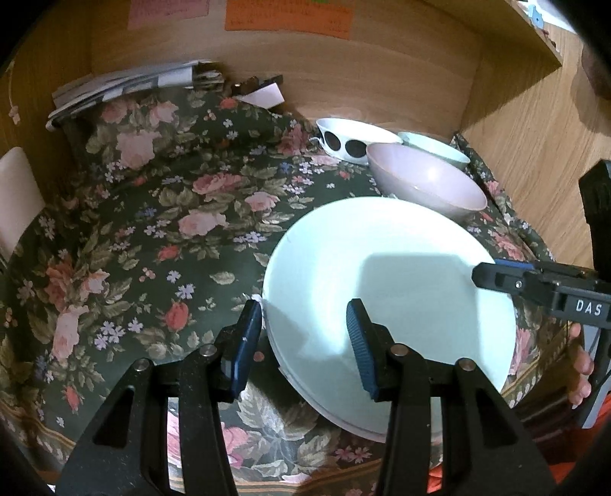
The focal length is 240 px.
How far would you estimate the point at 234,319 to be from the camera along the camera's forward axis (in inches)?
5.67

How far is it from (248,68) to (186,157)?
18.9 centimetres

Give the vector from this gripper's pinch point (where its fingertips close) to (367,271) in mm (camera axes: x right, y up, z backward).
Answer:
(45, 16, -36)

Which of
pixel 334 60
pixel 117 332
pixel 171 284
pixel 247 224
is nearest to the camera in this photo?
pixel 117 332

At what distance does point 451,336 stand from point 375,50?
0.44 m

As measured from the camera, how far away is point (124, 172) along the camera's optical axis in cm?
22.1

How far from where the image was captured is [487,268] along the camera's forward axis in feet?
0.42

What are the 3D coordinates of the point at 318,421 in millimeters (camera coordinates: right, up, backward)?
(7, -101, -107)

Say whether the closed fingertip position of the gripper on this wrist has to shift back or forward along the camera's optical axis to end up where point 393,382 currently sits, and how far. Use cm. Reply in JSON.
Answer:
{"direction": "back", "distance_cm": 6.7}

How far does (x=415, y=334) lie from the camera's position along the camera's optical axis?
0.13 meters

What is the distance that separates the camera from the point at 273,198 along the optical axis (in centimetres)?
25.0

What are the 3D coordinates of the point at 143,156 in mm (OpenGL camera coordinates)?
(-199, 110, -222)

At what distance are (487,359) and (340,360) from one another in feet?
0.34

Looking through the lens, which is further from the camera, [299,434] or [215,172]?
[215,172]

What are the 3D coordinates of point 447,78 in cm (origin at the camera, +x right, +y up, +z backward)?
(30.0, 35.5, -33.2)

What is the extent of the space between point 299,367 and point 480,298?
14.7 cm

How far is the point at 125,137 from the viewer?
7.65 inches

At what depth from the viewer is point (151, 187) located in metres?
0.24

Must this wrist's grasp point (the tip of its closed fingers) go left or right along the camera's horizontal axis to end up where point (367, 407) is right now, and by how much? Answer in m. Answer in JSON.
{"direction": "right", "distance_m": 0.030}

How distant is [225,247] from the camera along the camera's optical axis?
0.19 meters

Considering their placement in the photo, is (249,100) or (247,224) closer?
(247,224)

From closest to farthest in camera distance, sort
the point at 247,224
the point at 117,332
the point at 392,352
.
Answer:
the point at 392,352 < the point at 117,332 < the point at 247,224

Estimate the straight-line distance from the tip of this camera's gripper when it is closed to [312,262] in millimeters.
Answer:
36

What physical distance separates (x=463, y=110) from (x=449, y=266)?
18.47 inches

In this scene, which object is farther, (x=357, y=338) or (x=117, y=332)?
(x=117, y=332)

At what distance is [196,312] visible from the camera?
0.472 feet
